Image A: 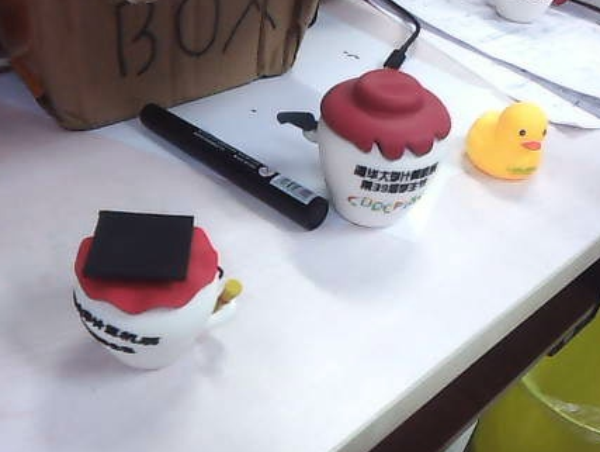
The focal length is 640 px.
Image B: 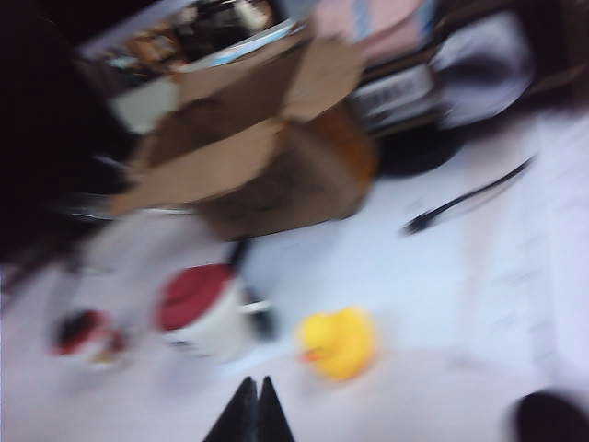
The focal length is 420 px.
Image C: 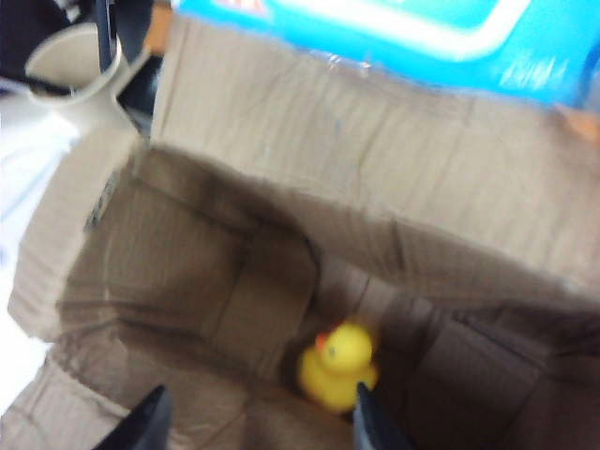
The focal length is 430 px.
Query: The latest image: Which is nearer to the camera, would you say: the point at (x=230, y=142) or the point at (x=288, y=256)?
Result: point at (x=230, y=142)
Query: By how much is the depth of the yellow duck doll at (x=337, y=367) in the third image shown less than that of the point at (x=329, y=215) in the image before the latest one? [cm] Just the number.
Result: 20.3
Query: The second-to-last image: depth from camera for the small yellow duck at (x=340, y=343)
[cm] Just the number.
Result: 26.3
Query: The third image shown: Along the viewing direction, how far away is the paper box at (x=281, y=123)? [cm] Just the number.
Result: 16.7
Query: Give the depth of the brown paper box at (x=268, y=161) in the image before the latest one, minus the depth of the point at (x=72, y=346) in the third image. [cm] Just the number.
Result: 13.7
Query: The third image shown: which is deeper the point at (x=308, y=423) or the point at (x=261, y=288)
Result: point at (x=261, y=288)
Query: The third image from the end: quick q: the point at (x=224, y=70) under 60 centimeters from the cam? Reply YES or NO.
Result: YES
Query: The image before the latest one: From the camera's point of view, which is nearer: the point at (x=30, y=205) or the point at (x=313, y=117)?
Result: point at (x=313, y=117)
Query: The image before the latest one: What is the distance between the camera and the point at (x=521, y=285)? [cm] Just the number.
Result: 27.0
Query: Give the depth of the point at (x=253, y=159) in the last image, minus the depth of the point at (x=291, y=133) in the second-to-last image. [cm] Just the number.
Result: -19.1
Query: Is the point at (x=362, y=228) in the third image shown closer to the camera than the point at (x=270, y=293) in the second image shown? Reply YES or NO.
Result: YES
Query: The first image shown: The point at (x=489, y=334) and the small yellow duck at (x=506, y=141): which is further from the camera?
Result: small yellow duck at (x=506, y=141)
